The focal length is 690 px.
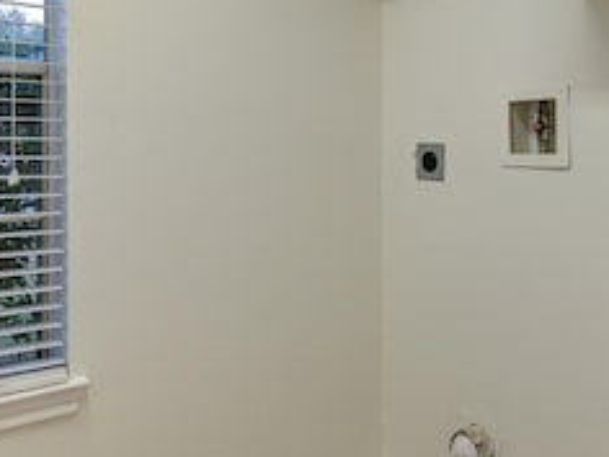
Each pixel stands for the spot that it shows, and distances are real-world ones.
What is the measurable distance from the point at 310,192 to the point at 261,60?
418mm

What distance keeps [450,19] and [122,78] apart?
36.9 inches

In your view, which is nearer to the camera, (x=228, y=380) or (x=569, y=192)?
(x=569, y=192)

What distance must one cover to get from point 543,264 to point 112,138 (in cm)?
113

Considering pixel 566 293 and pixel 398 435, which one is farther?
pixel 398 435

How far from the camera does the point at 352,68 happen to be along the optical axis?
2117mm

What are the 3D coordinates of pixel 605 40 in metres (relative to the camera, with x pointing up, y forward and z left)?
(0.44, 1.56, -0.71)

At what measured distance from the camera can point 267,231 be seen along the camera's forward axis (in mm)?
1996

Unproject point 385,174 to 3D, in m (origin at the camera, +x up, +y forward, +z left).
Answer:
(0.18, 2.23, -0.27)

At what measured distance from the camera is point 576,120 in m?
1.64

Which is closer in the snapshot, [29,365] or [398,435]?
[29,365]

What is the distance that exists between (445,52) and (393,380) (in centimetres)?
106

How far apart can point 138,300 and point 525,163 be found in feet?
3.44

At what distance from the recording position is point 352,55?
6.92 feet

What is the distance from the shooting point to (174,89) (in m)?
1.78

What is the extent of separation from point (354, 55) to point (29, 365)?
4.08 ft

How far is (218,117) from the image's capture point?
6.10 feet

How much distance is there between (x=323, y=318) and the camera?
2.16 metres

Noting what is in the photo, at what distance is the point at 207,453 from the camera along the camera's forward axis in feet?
6.45

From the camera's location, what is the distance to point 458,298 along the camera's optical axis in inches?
79.9

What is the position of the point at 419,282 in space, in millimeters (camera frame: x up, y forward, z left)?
(-156, 2155, -359)
